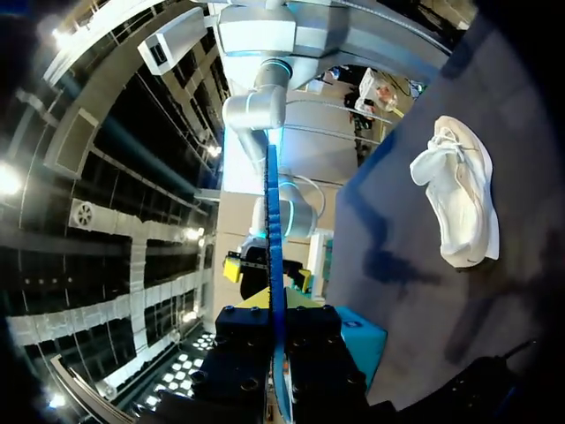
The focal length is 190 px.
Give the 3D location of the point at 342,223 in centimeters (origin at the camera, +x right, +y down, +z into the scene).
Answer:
(33.3, 4.1, 97.7)

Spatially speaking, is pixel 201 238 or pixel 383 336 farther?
pixel 201 238

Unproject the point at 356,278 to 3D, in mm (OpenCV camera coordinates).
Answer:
(310, 256, 694)

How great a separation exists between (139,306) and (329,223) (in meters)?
4.961

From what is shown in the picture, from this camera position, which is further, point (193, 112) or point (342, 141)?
point (193, 112)

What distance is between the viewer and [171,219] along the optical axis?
479.6 centimetres

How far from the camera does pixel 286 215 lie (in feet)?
1.691

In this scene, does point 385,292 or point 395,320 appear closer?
point 395,320

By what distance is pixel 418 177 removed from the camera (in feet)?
0.702

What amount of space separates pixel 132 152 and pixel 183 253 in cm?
374.9

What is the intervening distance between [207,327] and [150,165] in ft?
21.121

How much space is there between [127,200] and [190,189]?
2.165 m

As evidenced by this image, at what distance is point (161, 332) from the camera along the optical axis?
4.195 meters

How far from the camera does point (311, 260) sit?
1954mm

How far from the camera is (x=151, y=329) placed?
12.303 feet

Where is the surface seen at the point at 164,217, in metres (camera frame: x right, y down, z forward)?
(-3.231, 0.036, 4.487)

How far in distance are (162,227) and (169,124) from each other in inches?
109.74

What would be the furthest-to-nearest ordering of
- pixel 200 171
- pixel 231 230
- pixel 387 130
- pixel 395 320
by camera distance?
pixel 200 171, pixel 231 230, pixel 387 130, pixel 395 320

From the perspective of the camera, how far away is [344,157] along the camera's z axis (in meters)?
2.407

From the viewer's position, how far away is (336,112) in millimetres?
2465

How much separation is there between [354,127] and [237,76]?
2.412 meters

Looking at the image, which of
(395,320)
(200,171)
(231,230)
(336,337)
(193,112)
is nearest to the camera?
(336,337)

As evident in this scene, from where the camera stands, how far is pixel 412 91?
760 millimetres
